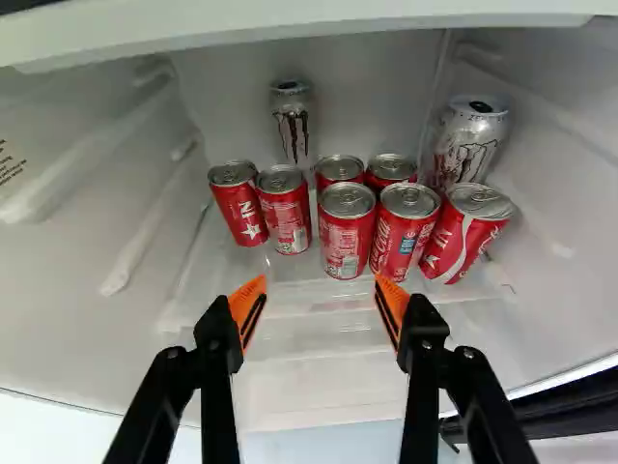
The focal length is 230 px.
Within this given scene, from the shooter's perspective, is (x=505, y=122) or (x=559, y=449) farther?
(x=559, y=449)

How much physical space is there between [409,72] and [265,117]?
0.224 metres

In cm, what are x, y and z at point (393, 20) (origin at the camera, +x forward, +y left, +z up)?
(9.9, -3.3, 9.6)

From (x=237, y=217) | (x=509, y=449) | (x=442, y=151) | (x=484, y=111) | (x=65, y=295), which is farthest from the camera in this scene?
(x=237, y=217)

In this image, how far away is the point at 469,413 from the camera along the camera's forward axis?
0.101 m

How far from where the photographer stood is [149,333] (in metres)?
0.236

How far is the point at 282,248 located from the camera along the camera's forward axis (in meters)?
0.299

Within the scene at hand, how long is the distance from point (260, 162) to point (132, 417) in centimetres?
38.4

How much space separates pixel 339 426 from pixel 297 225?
0.479 meters

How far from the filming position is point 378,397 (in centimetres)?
51.4

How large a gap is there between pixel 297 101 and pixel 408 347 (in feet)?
1.019

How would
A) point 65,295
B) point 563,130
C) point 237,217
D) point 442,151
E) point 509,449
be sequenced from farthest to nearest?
1. point 237,217
2. point 442,151
3. point 563,130
4. point 65,295
5. point 509,449

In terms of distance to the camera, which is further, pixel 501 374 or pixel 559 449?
pixel 559 449

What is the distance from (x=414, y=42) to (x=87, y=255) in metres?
0.439

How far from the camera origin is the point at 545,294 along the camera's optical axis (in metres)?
0.222

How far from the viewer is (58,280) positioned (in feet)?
0.509

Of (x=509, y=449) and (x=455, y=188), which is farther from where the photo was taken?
(x=455, y=188)

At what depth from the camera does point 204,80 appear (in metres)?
0.323

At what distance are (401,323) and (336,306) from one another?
134 mm

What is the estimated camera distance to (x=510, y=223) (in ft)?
0.828

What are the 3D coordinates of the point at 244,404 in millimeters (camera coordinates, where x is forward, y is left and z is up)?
(509, 164, -362)

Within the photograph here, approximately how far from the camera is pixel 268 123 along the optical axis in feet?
1.203

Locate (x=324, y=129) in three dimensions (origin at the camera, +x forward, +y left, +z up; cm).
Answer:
(37.8, -1.0, 18.4)
